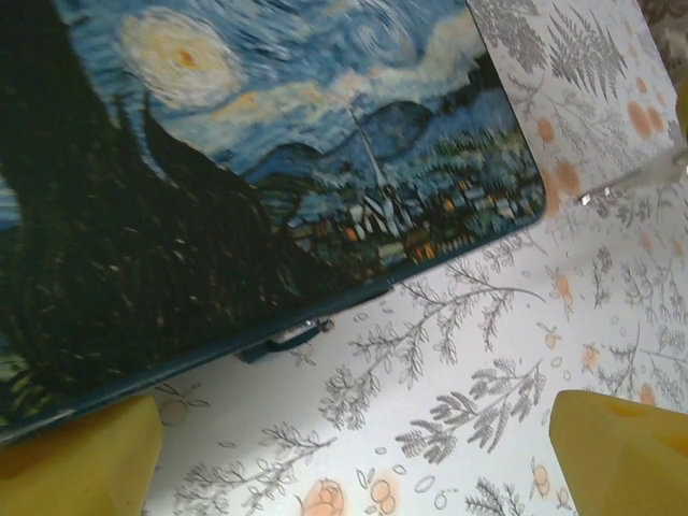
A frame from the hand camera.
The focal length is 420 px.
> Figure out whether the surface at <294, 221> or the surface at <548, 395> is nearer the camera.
surface at <294, 221>
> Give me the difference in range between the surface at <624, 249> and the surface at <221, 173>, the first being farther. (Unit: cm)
24
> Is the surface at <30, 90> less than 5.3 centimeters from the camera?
No.
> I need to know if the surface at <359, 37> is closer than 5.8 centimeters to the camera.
No.
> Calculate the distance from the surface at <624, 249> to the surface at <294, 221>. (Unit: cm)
32
